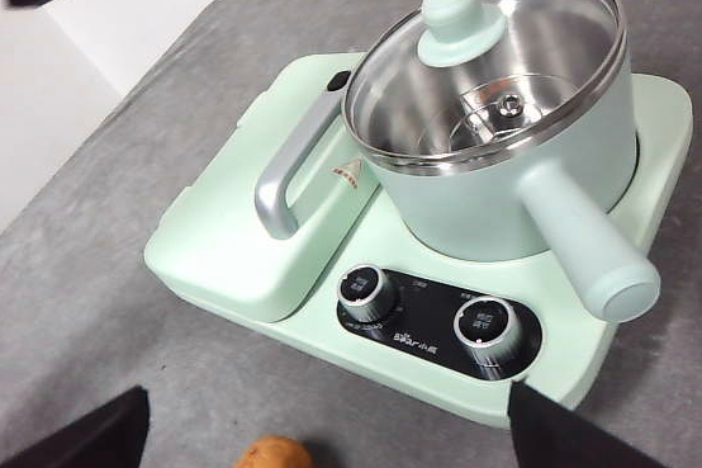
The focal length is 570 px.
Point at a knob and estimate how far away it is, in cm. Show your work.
Pixel: (366, 292)
Opposite edges: (347, 271), (384, 313)
Size in pixels = √((384 - 347)² + (313 - 271)²) = 56 px
Real size ≈ 3.6 cm
Depth = focal length · real size / size in pixels = 570 · 3.6 / 56 = 36.6 cm
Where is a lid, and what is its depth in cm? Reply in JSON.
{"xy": [485, 71], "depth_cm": 31.1}
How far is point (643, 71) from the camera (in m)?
0.454
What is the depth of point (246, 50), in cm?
82.9
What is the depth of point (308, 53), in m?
0.735
